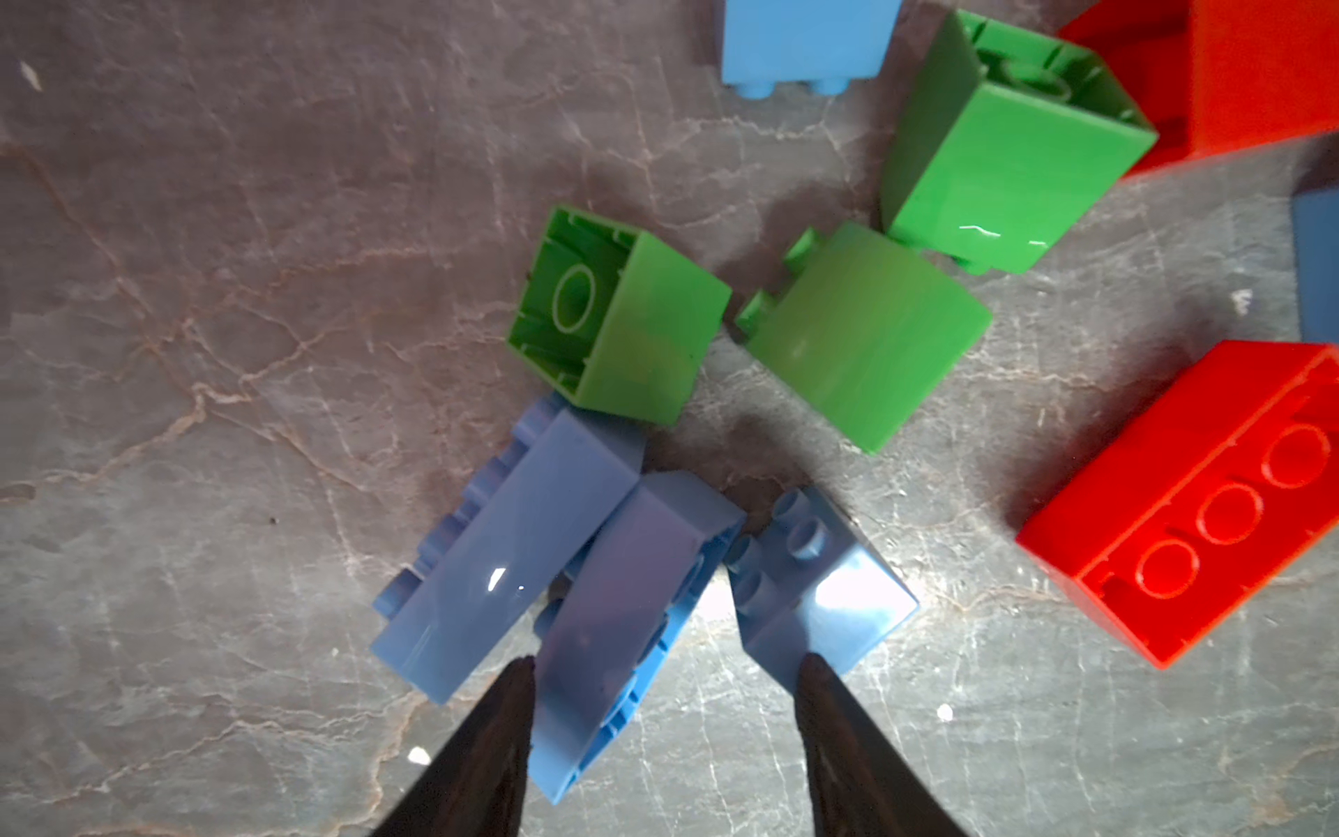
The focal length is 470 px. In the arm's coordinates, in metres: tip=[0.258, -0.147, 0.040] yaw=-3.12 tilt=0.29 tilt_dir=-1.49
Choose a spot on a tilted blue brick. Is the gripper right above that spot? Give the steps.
Tilted blue brick: pixel (630, 602)
Spot straight below the gripper: (661, 638)
Error right in the image ≈ -0.007 m
Error up in the image ≈ 0.016 m
Image right, in the arm's axes = (cos(yaw), sin(yaw)) = (cos(-3.12), sin(-3.12)) = (-1.000, -0.022)
Image up, in the arm's axes = (-sin(yaw), cos(yaw)) = (0.022, -1.000)
Move = error right · image right + error up · image up = -0.007 · (-1.000, -0.022) + 0.016 · (0.022, -1.000) = (0.007, -0.016) m
Target = tip + move = (0.258, -0.147) + (0.007, -0.016) = (0.265, -0.163) m
Distance to move = √(0.007² + (-0.016)²) = 0.017 m
Lined up (within 0.02 m)? 0.017 < 0.02, so yes
